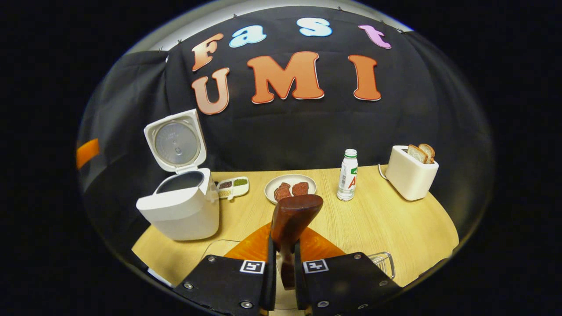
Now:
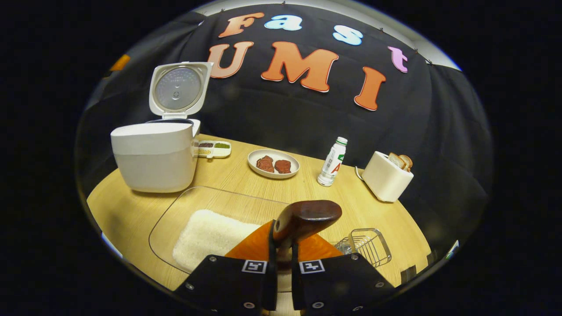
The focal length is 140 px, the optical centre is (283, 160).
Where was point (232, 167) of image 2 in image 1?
[253, 203]
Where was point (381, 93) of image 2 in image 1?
[378, 78]
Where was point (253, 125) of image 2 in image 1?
[265, 150]
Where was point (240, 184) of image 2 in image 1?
[261, 219]
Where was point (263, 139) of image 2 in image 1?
[279, 163]
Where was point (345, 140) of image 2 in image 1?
[353, 152]
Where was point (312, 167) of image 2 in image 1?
[331, 181]
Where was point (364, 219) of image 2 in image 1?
[389, 227]
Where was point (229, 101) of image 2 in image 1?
[234, 134]
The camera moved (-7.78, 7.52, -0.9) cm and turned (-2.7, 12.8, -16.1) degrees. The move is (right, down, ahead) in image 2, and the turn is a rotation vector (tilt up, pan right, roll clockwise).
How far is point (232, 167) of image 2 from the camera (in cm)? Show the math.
Match in image 1: (253, 203)
Lens distortion: too large to triangulate
Depth ≈ 49.4 cm
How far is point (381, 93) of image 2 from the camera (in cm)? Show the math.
Match in image 1: (378, 78)
Lens distortion: too large to triangulate
Depth ≈ 57.4 cm
